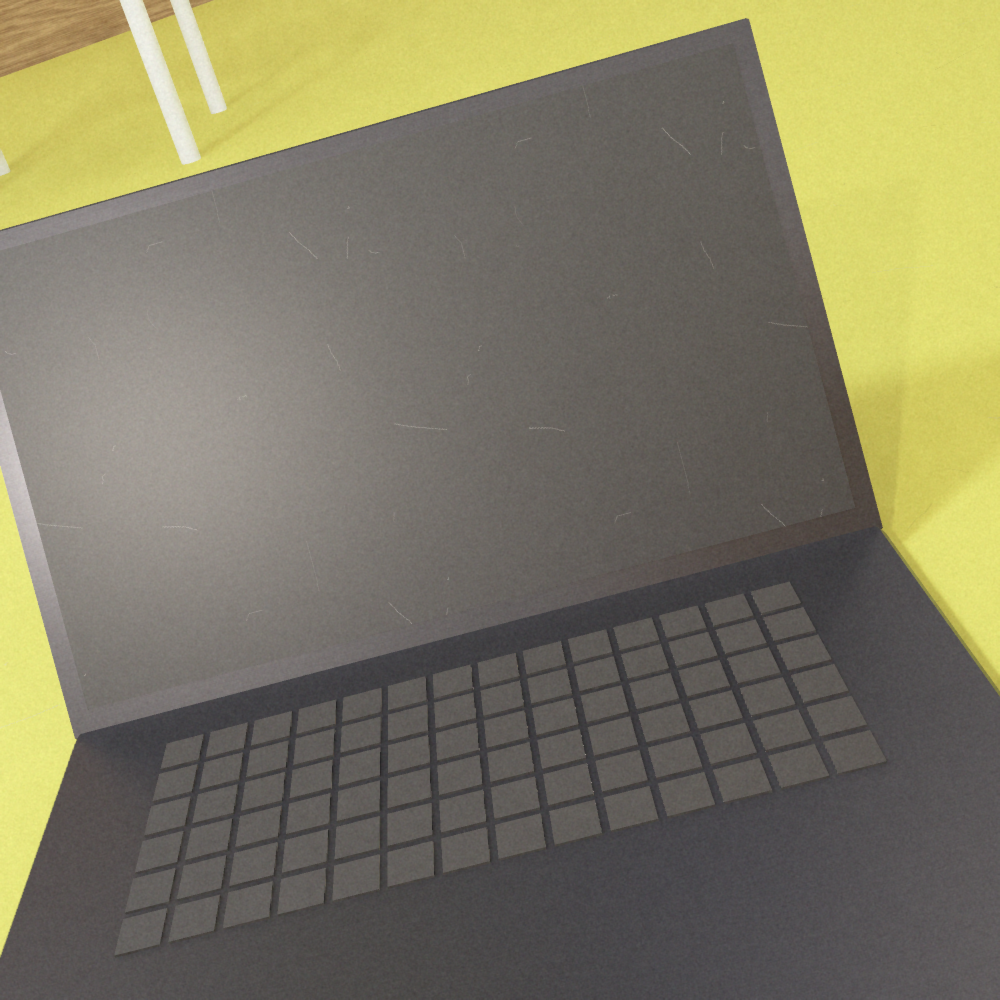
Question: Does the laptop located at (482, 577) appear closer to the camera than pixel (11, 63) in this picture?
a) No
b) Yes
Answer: b)

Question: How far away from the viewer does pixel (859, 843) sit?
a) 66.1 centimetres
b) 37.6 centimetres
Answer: b)

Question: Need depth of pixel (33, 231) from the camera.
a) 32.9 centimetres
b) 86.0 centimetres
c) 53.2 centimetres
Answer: c)

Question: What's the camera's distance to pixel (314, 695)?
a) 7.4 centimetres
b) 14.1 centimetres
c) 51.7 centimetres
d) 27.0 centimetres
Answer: c)

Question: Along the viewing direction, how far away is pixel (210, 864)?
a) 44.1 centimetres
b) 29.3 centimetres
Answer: a)

